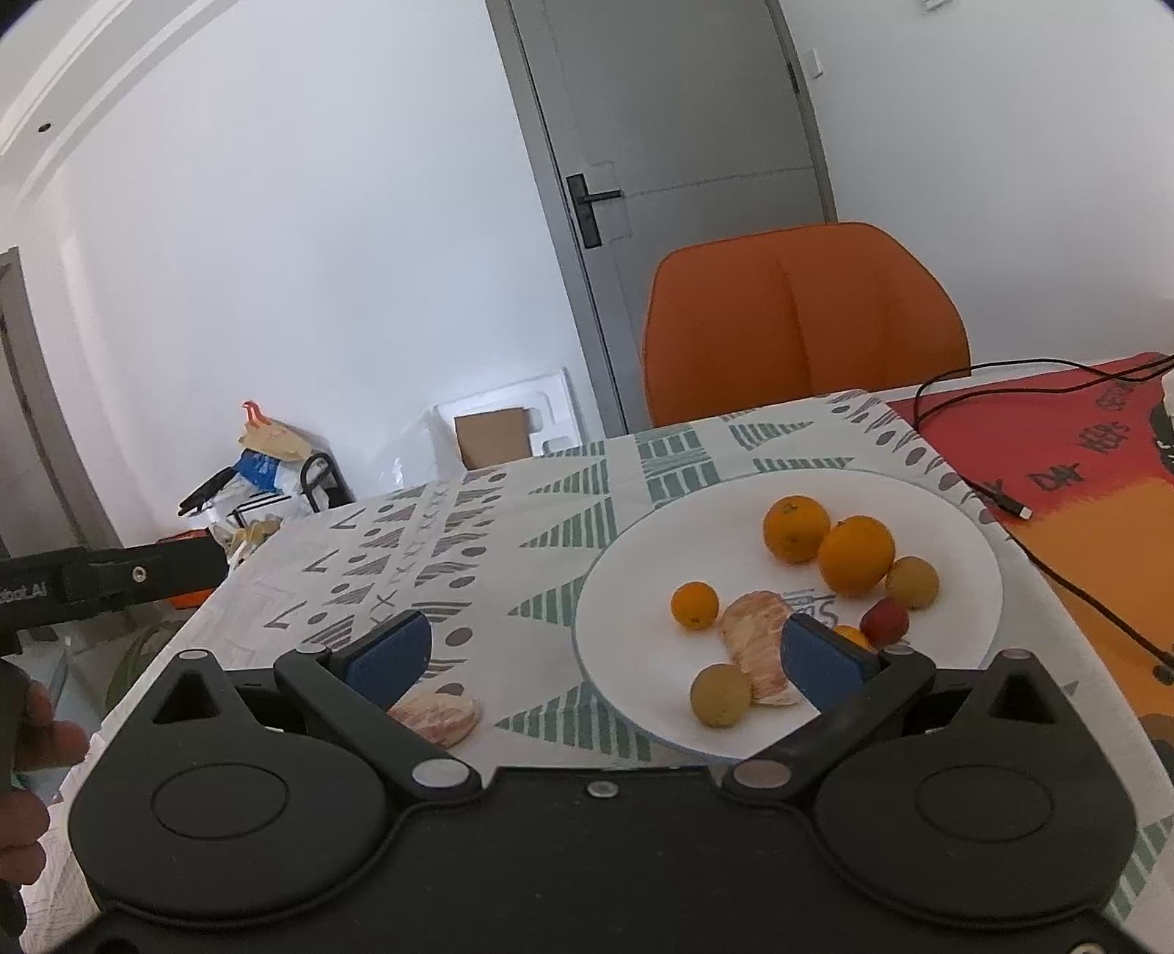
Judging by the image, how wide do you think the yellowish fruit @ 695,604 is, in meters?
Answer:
0.024
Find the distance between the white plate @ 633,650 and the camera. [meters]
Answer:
0.250
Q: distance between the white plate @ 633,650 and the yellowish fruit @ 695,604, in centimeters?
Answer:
3.9
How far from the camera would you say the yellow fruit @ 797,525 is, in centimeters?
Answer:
28.1
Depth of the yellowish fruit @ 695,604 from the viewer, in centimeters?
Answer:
26.3
